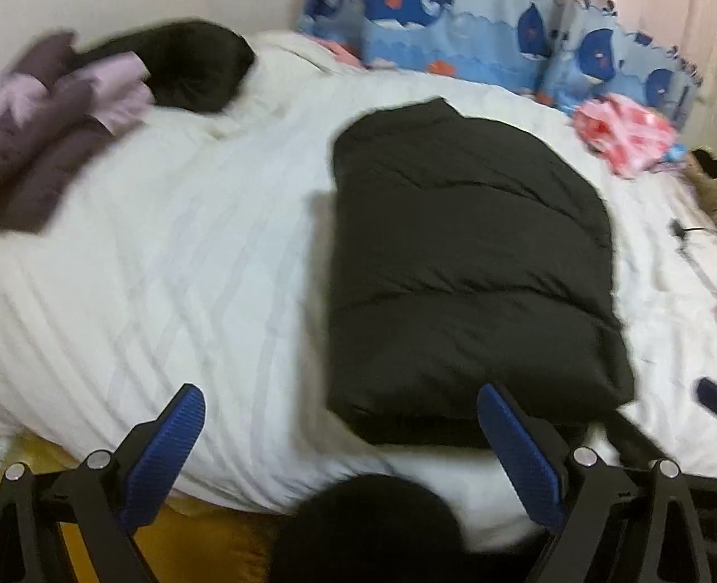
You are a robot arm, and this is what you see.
range to the black puffer jacket at (462, 276) = 18.9 centimetres.
range to the surface at (297, 162) = 56.9 centimetres.
range to the white striped bed at (161, 299) = 30.5 centimetres.
range to the surface at (235, 538) = 48.4 centimetres.
range to the surface at (157, 483) = 6.9 centimetres.
range to the surface at (529, 35) = 85.4 centimetres.
sensor-to-surface at (164, 253) distance = 35.5 centimetres.
camera depth of the surface at (418, 541) = 16.5 centimetres.
